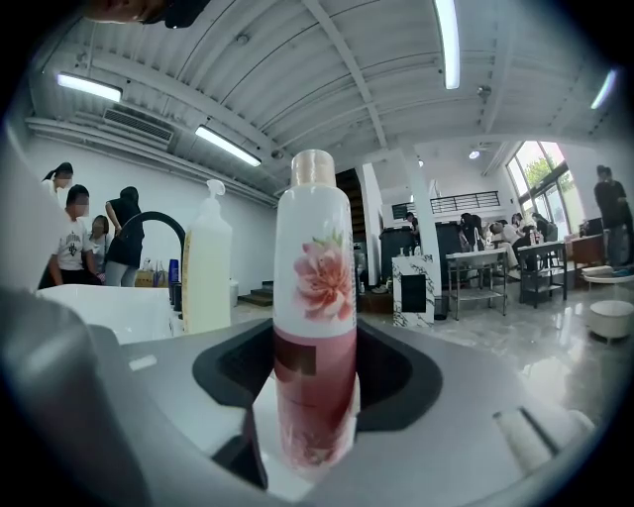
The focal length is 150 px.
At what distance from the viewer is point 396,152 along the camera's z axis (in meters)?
2.165

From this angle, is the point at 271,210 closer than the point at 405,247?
No

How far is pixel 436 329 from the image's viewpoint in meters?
1.194

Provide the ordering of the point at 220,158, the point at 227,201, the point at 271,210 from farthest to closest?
1. the point at 271,210
2. the point at 227,201
3. the point at 220,158

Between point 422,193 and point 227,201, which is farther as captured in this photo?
point 227,201

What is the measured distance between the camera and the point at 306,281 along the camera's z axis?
0.233 feet

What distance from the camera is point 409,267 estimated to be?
4.925 feet

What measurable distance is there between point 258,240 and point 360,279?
2.686 meters

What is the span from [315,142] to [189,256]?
2856mm

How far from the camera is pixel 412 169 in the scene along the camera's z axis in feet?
6.427

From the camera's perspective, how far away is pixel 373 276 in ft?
7.652

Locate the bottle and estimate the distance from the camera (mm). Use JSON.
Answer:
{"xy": [315, 297], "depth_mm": 69}

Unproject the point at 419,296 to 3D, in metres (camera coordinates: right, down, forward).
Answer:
(1.107, 0.511, 1.412)

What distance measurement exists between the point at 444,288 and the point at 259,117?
3697 mm

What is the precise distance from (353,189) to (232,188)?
9.167 feet

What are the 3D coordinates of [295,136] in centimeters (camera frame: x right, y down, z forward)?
(-37.7, -191.5, 214.3)

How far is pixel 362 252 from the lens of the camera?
3.122m

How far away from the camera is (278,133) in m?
2.044
